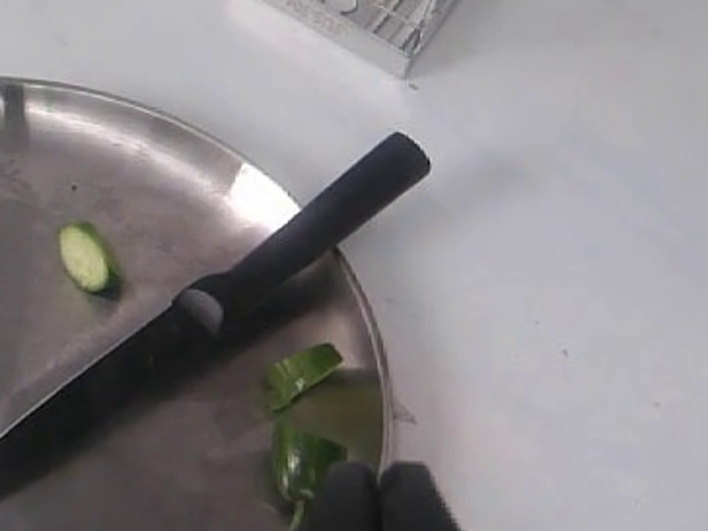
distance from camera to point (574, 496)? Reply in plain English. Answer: 0.350m or so.
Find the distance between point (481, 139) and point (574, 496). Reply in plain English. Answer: They're about 0.178m apart.
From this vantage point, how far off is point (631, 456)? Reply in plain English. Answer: The depth is 0.368m.
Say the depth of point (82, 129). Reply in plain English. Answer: Looks like 0.379m.
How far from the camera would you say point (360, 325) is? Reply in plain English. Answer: Close to 0.359m.
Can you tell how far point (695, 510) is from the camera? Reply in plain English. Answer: The camera is 0.362m from point (695, 510).
